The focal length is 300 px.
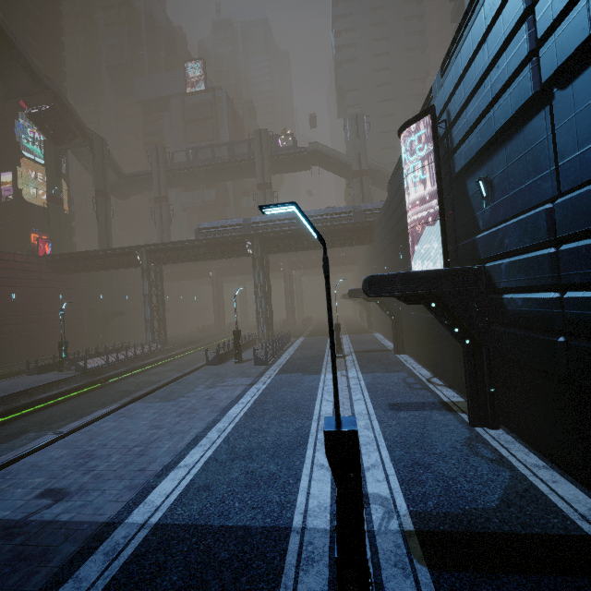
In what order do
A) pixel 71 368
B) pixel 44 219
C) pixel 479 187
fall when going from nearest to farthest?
pixel 479 187 < pixel 71 368 < pixel 44 219

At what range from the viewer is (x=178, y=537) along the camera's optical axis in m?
5.55

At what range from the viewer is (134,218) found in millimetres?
72375

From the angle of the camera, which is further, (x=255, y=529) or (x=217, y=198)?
(x=217, y=198)

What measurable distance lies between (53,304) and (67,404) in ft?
81.0

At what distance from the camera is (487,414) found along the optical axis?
8.94m

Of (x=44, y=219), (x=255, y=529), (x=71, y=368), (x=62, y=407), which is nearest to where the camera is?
(x=255, y=529)

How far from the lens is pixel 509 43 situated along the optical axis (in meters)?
7.21

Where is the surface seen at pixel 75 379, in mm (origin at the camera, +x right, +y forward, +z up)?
(-16630, 22312, -6380)

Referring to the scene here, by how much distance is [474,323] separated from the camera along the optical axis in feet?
29.3

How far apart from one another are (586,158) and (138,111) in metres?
93.8

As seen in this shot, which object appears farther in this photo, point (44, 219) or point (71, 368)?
point (44, 219)

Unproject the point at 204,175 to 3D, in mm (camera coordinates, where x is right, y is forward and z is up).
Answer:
(-15006, 48750, 19729)

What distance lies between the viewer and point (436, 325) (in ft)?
45.3

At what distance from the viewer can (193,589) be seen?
4504 millimetres

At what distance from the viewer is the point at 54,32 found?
51594mm

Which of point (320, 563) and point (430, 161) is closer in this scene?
point (320, 563)

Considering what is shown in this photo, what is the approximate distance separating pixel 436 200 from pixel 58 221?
51.3 m

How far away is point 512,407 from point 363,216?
24968mm

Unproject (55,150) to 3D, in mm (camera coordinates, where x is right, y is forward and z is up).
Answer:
(-34744, 42844, 20953)

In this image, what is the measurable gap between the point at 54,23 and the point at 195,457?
78.6 m

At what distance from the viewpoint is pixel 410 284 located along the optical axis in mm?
9250

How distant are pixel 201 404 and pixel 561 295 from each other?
13073mm
